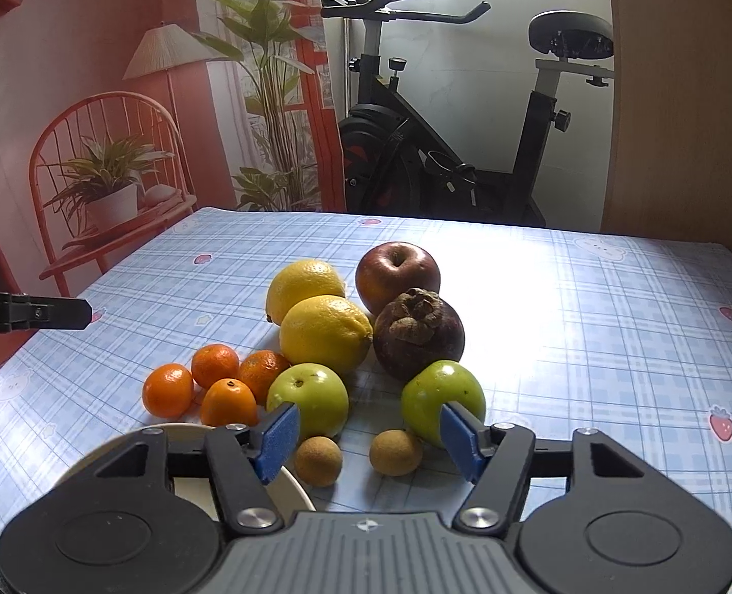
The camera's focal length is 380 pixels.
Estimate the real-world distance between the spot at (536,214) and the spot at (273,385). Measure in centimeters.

Looks like 94.5 cm.

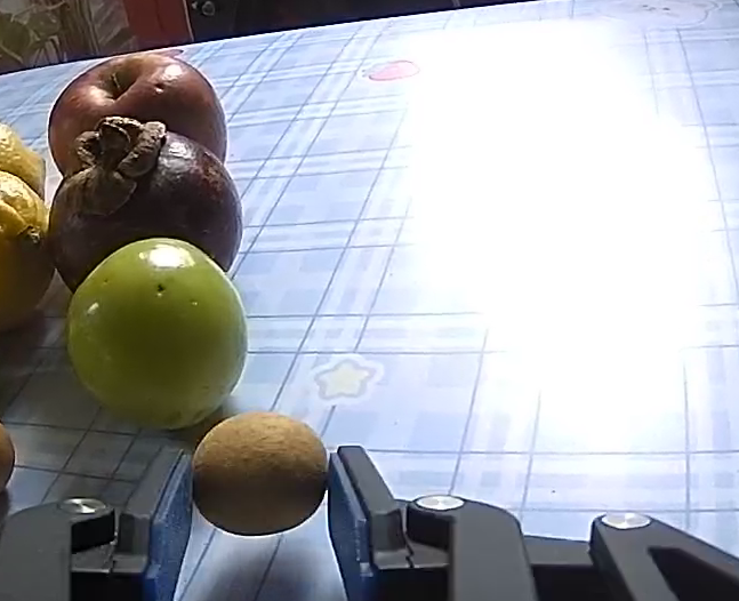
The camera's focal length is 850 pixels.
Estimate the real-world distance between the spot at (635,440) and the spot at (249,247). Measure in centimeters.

Looks like 15.2 cm.

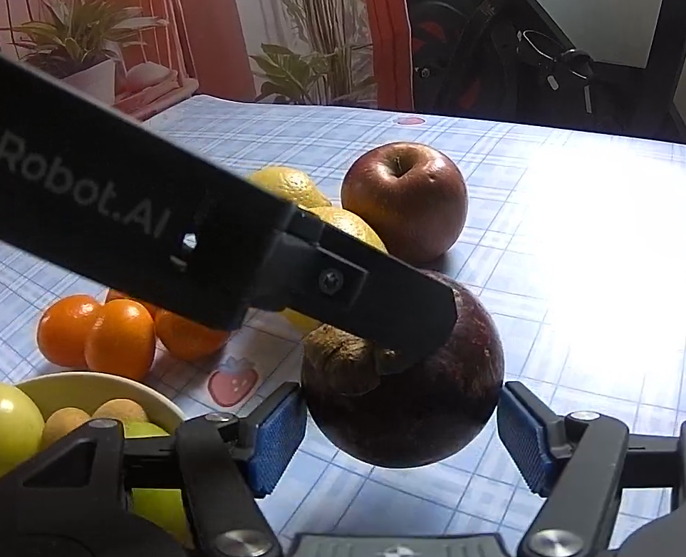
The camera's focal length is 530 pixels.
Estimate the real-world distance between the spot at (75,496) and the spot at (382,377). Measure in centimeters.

Looks like 7.2 cm.

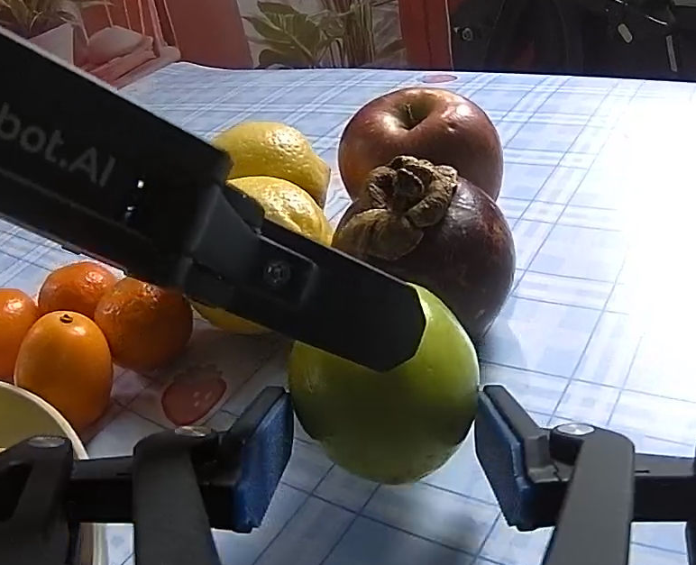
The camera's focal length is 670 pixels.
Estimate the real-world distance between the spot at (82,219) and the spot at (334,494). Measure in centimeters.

Looks like 12.8 cm.

